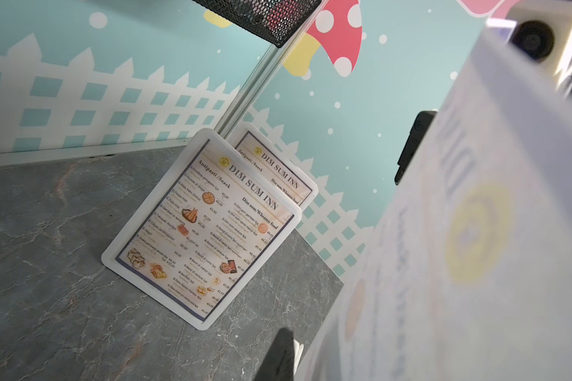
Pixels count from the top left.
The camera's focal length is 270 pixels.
### Suppose the fence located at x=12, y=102 and the menu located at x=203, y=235 swapped spots. In the image, which side of the fence would the menu then be on: right or left?
Left.

### To move the fence onto the spot of the menu by the shortest path, which way does it go in the image, right or left?
Right.

